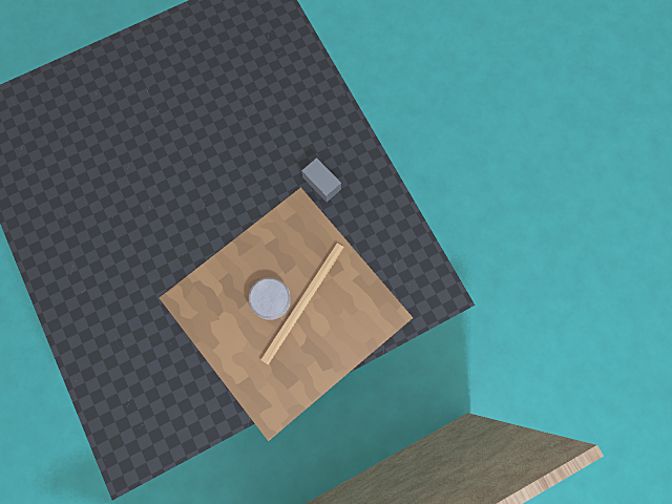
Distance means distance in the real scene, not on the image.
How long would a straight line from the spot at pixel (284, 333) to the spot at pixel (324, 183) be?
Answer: 328 mm
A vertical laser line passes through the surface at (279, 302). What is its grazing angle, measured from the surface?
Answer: 89 deg
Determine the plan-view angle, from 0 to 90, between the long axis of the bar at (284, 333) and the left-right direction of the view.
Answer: 58 deg
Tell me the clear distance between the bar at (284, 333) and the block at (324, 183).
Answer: 98 mm
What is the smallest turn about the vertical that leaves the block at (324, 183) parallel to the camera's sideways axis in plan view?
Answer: 47 deg
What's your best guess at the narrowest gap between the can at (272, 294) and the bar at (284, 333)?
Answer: 11 mm
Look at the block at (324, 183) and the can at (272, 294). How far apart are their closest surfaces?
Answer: 203 mm
